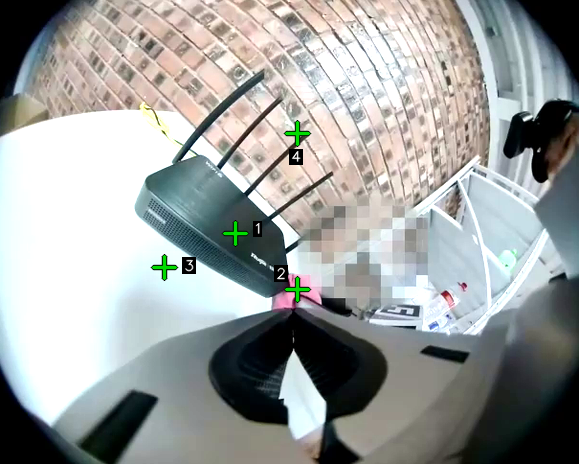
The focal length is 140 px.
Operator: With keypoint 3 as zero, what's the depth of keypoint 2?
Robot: 11.4 centimeters
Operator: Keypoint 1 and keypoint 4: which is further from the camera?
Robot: keypoint 4
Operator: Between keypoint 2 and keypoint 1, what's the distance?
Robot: 14.0 centimeters
